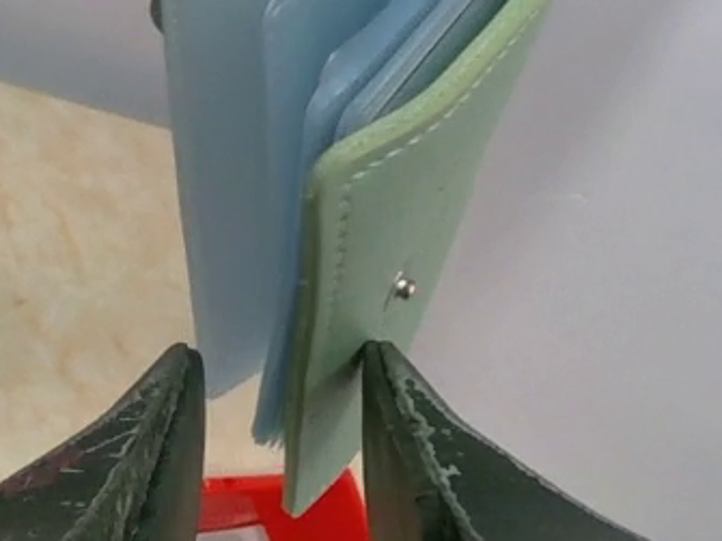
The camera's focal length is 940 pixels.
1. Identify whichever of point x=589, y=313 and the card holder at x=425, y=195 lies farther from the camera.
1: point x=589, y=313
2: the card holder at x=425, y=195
1
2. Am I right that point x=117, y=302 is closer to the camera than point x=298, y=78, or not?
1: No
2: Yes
1
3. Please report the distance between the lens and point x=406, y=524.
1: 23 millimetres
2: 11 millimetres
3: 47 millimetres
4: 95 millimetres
4
